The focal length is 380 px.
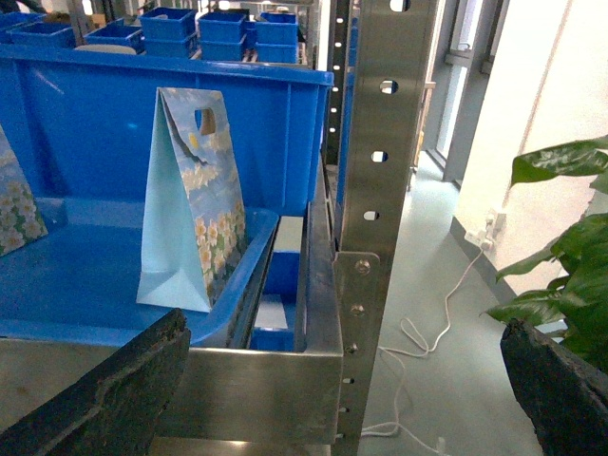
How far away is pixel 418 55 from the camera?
0.248 m

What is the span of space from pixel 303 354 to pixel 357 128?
0.525 ft

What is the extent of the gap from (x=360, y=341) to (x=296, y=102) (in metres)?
0.260

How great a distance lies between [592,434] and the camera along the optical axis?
71mm

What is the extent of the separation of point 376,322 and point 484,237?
4.639 ft

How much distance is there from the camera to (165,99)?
0.233m

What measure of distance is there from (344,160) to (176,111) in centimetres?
13.6

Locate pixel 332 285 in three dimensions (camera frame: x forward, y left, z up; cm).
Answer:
(28.8, -1.5, -3.7)

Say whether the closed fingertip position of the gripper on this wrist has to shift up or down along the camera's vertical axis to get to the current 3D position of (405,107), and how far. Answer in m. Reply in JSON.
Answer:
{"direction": "up", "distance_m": 0.112}

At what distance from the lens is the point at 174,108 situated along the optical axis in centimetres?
24.1

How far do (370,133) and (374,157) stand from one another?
1.8 cm

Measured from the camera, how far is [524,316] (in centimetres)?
86.0

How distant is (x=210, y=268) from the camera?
281 mm

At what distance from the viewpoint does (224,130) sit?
333mm

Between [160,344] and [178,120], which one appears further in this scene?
[178,120]

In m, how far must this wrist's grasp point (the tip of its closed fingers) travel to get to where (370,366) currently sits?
0.300

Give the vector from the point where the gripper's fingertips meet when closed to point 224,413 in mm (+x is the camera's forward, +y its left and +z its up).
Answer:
(117, 59, -78)

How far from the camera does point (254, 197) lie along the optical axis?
45.5 cm

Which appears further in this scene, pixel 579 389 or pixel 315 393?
pixel 315 393

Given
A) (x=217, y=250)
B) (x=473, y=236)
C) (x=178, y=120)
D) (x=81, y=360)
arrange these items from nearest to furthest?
1. (x=81, y=360)
2. (x=178, y=120)
3. (x=217, y=250)
4. (x=473, y=236)

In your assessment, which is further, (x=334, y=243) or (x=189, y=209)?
(x=334, y=243)

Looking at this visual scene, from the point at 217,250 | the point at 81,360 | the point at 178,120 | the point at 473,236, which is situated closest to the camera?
the point at 81,360

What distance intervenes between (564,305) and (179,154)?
0.820m

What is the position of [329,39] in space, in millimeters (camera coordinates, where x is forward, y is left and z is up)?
(841, -38, 437)

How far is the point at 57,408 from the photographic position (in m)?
0.065

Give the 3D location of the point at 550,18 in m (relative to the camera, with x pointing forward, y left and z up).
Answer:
(1.243, -0.776, 0.713)

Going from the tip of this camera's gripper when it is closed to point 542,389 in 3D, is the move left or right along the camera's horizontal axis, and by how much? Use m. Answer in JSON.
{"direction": "right", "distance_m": 0.041}
